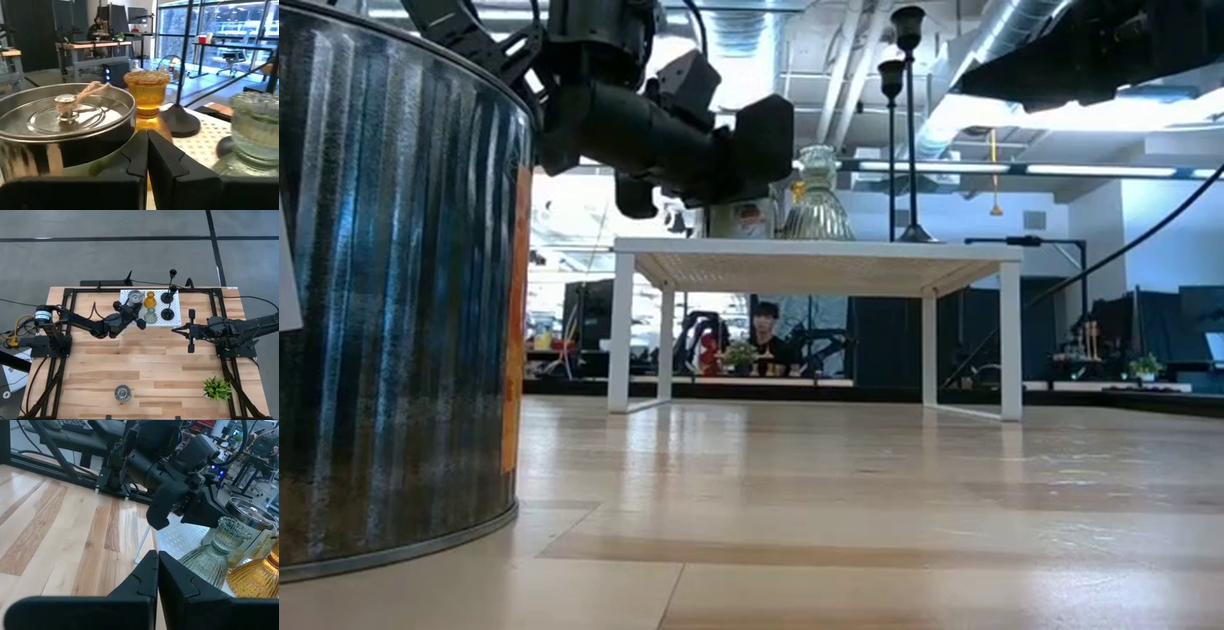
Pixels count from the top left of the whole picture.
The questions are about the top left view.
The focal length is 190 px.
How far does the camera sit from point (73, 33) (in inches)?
123.04

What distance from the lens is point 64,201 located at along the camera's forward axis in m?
0.04

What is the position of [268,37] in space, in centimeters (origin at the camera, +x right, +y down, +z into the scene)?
(238.1, -123.8, 356.9)

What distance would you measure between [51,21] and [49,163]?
13.813 ft

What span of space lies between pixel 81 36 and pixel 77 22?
1.278ft

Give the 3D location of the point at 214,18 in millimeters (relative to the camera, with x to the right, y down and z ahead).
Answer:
(1563, -1798, 3993)

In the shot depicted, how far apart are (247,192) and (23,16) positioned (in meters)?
4.26

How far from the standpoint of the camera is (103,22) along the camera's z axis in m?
3.14

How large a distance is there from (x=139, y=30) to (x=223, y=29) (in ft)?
5.67

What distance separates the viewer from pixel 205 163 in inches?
8.03

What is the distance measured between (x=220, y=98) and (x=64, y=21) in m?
3.09

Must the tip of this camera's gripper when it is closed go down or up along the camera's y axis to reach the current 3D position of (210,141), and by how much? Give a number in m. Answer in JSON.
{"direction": "down", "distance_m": 0.027}

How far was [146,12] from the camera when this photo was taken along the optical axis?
373.9 centimetres

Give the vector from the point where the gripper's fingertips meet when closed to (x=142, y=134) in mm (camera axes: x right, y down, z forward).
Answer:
(-3, -5, -11)

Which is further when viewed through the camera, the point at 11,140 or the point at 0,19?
the point at 0,19

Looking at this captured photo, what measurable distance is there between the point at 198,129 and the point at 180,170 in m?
0.21

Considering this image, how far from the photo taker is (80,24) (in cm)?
361.4

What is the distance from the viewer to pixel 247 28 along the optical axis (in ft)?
12.20

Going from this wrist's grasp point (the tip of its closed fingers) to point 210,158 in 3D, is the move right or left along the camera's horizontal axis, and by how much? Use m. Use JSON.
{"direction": "right", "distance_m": 0.074}

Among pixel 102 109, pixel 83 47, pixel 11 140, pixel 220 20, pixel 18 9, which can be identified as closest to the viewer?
pixel 11 140

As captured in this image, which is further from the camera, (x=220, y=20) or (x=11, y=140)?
(x=220, y=20)

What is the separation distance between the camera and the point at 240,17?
3.75 m

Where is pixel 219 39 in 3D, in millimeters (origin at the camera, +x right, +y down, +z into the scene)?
(1597, -1299, 3848)

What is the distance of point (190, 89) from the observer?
350.6 cm

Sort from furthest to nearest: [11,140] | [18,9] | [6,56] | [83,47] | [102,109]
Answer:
[18,9] → [83,47] → [6,56] → [102,109] → [11,140]

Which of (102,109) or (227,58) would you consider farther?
(227,58)

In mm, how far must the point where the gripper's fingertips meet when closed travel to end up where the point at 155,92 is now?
58
